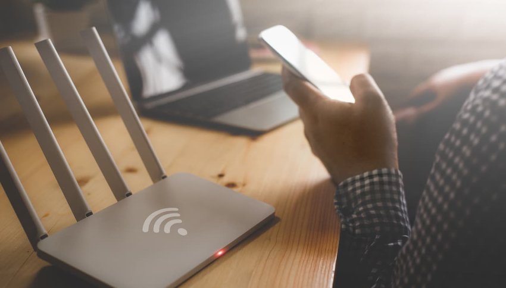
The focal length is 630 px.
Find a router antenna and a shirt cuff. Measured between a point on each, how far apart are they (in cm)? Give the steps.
Router antenna: pixel (83, 119), depth ~ 67.5 cm
Shirt cuff: pixel (373, 204), depth ~ 67.7 cm
Offset in the image plane ~ 32.2 cm
Depth offset = 67.7 - 67.5 = 0.2 cm
Distance = sqrt(offset in the image plane**2 + depth offset**2) = sqrt(32.2**2 + 0.2**2) = 32.2 cm
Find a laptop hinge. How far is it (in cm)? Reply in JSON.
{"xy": [202, 88], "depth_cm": 103.9}
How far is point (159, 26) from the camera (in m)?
0.98
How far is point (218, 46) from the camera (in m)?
1.08
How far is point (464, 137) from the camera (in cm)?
61.6
